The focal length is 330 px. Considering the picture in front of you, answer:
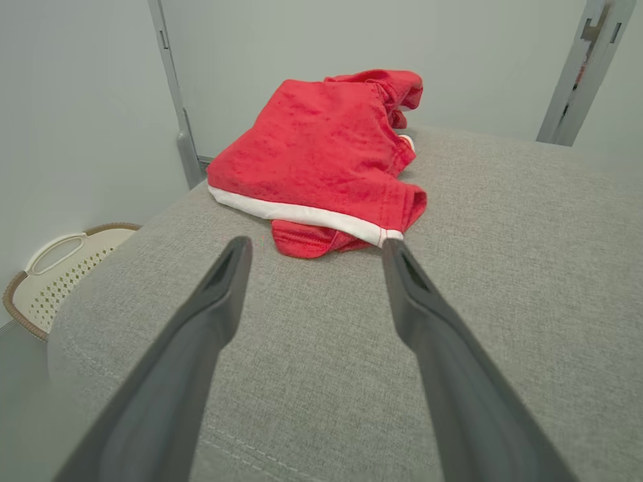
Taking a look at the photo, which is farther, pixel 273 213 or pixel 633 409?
pixel 273 213

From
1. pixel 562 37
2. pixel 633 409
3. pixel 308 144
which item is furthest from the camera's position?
pixel 562 37

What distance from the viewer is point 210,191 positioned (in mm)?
330

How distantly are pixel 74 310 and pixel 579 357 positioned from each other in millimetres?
356

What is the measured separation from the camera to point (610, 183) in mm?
339

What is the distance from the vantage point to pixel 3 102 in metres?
0.446

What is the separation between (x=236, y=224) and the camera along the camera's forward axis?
29.9 centimetres

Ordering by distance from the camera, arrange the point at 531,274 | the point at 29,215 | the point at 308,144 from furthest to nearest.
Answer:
the point at 29,215 → the point at 308,144 → the point at 531,274

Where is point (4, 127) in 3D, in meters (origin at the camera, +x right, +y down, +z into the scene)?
(-0.488, -0.175, 0.457)

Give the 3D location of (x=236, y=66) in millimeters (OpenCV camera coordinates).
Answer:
(-233, -481, 869)

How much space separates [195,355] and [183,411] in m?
0.011

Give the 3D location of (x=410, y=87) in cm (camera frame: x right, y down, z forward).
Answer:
(10.0, -17.3, 36.5)

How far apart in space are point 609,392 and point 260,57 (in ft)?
3.026

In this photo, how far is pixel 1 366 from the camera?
0.553m

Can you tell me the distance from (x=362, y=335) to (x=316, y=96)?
250 mm

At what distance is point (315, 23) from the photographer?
745 millimetres

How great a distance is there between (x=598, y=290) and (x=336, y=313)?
18.3cm

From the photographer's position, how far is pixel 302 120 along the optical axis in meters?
0.317

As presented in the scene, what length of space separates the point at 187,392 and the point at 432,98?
832mm

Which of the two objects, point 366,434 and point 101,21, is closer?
point 366,434

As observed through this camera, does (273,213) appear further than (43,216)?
No

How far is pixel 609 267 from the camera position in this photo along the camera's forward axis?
0.245 meters

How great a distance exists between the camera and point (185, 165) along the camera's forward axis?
33.47 inches
